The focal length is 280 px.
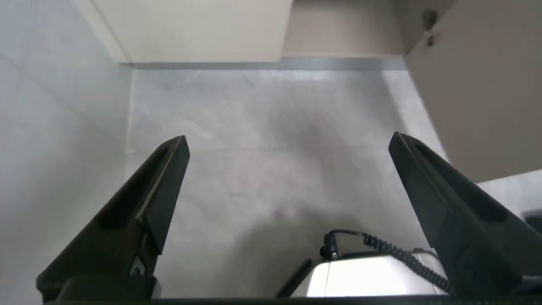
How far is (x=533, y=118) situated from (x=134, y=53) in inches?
30.85

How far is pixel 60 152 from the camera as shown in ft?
1.482

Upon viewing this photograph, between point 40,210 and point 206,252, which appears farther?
point 206,252

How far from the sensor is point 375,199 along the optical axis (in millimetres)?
717

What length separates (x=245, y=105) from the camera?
75.6 centimetres

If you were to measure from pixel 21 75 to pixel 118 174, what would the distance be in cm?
32.6

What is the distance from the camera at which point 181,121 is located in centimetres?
73.7

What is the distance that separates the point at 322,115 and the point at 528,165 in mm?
441

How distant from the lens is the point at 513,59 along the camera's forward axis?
0.464 metres

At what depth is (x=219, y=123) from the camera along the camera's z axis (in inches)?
29.08

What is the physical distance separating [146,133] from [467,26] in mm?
768

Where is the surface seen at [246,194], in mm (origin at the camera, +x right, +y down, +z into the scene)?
(-58, 97, 692)

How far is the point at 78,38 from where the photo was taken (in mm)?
489

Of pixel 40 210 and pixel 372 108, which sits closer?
pixel 40 210

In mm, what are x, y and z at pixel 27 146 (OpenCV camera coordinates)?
(-340, -13, 384)

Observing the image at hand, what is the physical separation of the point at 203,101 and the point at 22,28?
1.363 feet

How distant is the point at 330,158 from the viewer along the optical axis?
73.4cm

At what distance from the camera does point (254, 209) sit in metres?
0.683

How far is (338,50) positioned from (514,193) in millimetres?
643

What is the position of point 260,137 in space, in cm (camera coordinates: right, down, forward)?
(-2.5, -4.8, 73.4)
